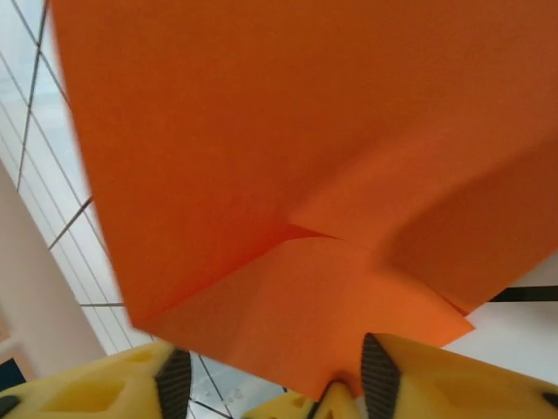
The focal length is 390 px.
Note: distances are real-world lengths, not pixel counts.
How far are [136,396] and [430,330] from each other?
3.42 inches

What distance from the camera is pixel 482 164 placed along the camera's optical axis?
0.284 ft

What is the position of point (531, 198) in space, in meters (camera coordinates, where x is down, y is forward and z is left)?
(-0.002, 0.083, -0.054)

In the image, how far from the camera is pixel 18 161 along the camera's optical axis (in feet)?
1.552

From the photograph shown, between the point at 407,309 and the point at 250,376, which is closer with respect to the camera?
the point at 407,309

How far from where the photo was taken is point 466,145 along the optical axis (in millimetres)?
87

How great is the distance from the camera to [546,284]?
8.8 centimetres

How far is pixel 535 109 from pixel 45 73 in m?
0.302

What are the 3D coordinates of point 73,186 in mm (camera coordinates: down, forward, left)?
(-21, 337, 184)

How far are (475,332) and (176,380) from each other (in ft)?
0.264

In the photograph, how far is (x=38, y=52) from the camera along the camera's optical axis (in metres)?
0.261

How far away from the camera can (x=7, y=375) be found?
0.604 m

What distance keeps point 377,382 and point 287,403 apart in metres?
0.086

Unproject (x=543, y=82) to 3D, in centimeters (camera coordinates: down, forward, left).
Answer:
(-2.4, 7.3, -4.9)

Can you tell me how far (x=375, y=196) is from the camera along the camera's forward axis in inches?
4.05

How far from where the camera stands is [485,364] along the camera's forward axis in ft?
0.237

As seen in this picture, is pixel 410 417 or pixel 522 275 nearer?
pixel 410 417

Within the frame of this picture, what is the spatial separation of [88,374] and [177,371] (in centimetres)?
1.8

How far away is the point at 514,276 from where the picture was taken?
3.62 inches

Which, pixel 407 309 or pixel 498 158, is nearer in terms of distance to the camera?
pixel 498 158

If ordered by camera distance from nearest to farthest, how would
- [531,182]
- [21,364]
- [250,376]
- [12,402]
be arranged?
[12,402] → [531,182] → [250,376] → [21,364]

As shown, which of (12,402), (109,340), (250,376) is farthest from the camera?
(109,340)

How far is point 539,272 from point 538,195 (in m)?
0.019
